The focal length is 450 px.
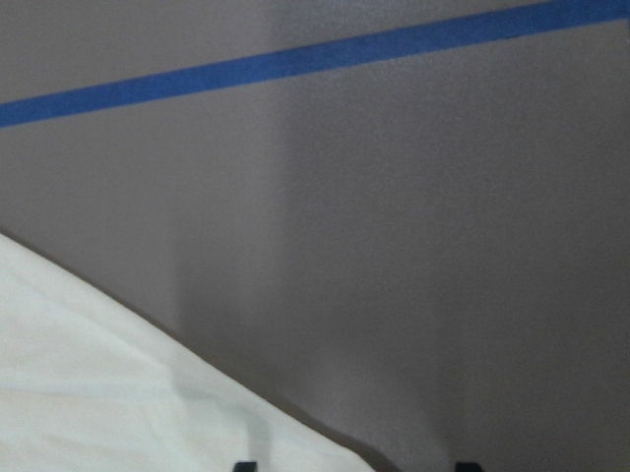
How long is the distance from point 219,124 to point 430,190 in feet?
0.27

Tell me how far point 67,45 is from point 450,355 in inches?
7.54

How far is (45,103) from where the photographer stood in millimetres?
187

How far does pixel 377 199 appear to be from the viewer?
16.2 centimetres

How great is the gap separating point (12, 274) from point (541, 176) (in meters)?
0.21

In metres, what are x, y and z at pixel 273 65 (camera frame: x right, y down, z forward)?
(-0.016, -0.063, 0.169)

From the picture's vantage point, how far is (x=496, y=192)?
15.5 centimetres

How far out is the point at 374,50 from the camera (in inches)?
6.40

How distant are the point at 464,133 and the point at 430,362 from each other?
80mm

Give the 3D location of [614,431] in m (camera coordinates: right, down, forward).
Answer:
(0.097, 0.064, 0.147)

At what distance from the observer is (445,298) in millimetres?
157

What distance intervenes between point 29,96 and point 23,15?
35 millimetres

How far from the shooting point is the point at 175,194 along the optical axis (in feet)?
0.58

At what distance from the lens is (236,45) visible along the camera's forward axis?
0.17 m

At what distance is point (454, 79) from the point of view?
0.516 ft

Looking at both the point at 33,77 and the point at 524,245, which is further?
the point at 33,77

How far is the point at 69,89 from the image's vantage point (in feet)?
0.61

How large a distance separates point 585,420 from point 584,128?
0.10 metres

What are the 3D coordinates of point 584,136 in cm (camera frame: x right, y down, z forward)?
(8.8, -3.2, 15.0)

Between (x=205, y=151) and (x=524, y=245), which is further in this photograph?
(x=205, y=151)

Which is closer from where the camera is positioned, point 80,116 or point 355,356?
point 355,356
